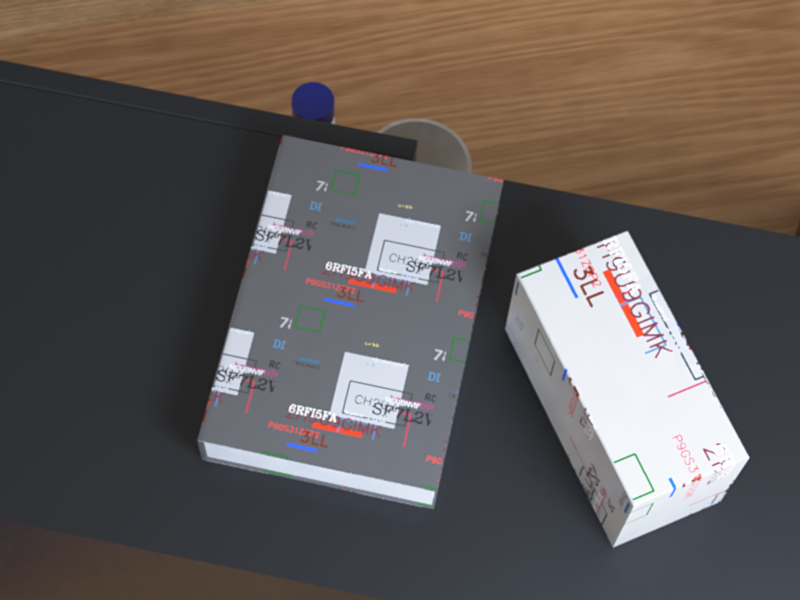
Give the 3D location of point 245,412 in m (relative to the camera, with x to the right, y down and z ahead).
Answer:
(-0.079, 0.058, 0.888)

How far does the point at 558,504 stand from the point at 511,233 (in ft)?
0.520

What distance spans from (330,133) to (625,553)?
291 millimetres

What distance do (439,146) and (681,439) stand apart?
22.89 inches

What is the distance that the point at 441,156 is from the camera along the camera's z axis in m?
1.389

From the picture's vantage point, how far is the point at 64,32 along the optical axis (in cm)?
148.9

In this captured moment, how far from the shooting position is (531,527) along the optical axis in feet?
2.951

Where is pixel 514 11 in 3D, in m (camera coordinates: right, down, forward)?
(0.100, -0.252, 1.509)

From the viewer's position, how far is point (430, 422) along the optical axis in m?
0.888

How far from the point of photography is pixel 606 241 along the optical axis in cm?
88.4

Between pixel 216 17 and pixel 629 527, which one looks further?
pixel 216 17

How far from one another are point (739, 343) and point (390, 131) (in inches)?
19.22

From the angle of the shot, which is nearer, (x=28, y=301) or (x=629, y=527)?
(x=629, y=527)

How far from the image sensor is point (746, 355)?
0.941m

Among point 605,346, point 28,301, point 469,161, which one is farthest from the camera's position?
point 469,161

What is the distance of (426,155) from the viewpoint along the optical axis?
139.8 centimetres

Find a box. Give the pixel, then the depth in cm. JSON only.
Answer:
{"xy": [622, 388], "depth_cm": 85.2}

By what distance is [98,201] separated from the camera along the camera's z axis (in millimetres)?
969
